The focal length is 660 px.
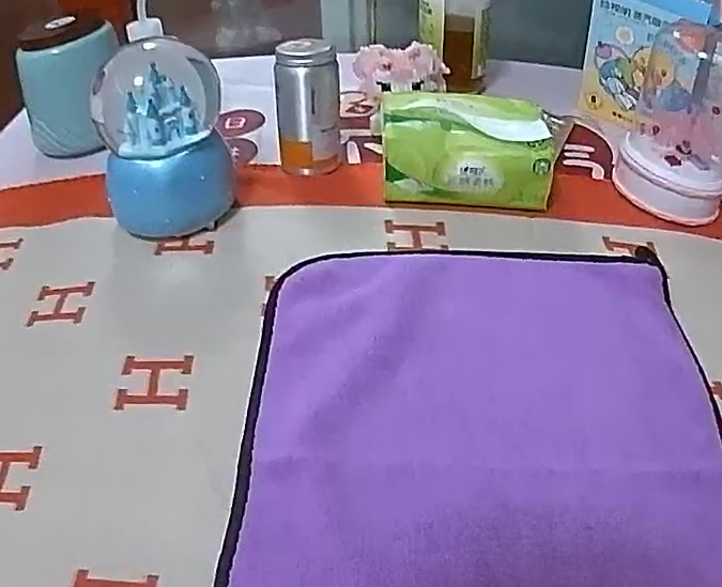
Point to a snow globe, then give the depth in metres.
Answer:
[168,148], 0.467 metres

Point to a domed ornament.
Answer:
[681, 126]

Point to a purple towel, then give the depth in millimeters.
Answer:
(484, 447), 352 millimeters

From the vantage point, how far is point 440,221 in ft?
1.705

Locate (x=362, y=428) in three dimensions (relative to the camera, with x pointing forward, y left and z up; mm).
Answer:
(360, -1, -74)

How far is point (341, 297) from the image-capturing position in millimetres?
438

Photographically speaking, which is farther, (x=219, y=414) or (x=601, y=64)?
(x=601, y=64)

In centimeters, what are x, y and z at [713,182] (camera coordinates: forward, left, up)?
(52.2, -30.7, 11.6)

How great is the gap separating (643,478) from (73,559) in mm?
318

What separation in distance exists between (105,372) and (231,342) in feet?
0.278

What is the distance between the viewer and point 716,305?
18.22 inches

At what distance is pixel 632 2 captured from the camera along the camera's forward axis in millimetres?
592

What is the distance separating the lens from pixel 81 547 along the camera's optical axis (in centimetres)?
30.7

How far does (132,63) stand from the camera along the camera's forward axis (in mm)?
438

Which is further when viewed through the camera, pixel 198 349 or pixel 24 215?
pixel 24 215

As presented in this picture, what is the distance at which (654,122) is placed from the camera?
51.5cm

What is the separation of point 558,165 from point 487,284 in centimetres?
21.8

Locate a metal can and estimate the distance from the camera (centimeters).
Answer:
(307, 105), 53.4 centimeters

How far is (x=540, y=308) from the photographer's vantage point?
43.7cm

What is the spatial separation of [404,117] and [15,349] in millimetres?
339

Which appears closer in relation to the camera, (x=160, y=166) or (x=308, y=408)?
(x=308, y=408)

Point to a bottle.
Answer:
(454, 9)

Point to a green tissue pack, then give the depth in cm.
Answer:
(467, 153), 50.1 cm
